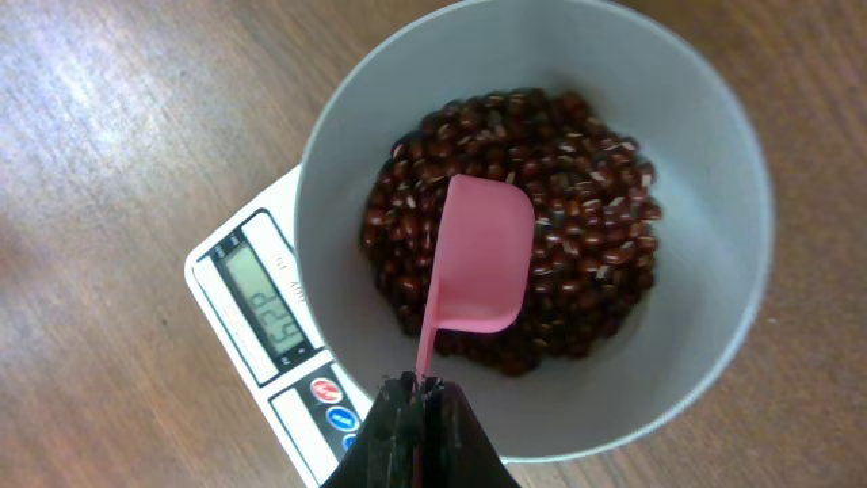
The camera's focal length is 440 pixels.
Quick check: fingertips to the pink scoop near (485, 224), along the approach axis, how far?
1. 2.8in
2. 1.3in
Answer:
2
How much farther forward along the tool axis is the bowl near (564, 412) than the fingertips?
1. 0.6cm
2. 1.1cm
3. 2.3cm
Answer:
3
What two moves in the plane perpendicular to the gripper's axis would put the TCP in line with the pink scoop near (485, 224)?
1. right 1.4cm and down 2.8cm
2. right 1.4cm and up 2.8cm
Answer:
2
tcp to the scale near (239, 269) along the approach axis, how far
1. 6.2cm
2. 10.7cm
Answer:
2
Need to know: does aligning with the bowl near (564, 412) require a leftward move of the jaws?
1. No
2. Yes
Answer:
1
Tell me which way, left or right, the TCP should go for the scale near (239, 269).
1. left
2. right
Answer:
1
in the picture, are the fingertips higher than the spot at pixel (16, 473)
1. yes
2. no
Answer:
1
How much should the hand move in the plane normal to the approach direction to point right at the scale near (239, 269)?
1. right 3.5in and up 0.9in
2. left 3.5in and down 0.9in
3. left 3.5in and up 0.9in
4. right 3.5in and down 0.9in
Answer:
2
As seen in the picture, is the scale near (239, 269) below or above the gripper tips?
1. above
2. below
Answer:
1
